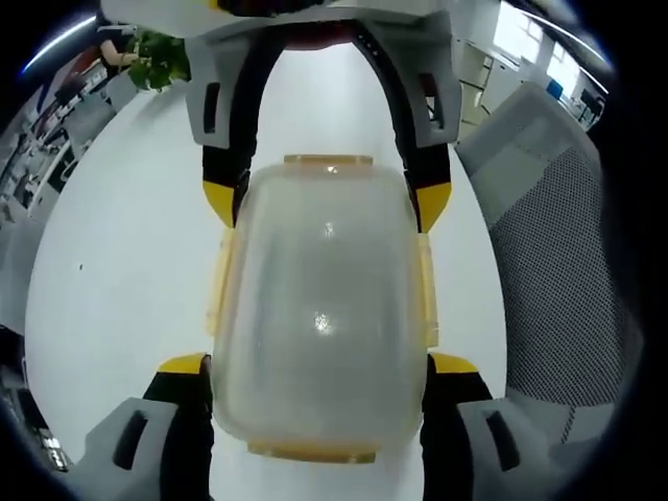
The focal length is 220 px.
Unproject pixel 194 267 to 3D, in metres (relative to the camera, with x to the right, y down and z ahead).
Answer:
(-0.128, 0.014, 0.187)

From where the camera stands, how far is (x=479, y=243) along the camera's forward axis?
18.9cm

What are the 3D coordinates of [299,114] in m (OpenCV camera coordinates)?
(-0.042, -0.211, 0.288)

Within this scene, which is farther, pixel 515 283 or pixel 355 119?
pixel 355 119

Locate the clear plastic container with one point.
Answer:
(321, 313)

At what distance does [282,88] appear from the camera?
0.338 metres

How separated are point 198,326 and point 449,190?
213 millimetres

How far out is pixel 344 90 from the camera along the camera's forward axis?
1.061 ft

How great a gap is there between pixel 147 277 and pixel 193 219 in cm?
8.5

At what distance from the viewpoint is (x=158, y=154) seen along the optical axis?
0.278 meters

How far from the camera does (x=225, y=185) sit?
0.374 feet

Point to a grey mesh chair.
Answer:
(553,251)

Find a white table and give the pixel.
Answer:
(115,271)

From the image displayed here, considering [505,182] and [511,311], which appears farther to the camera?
[505,182]

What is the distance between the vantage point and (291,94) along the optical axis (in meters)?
0.321

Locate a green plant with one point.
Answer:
[157, 57]

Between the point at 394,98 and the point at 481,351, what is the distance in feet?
0.655

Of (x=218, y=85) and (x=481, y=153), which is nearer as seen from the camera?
(x=218, y=85)

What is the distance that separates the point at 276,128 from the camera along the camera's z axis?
0.272 metres

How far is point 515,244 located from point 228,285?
0.967ft

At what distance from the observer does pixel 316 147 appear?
250 mm
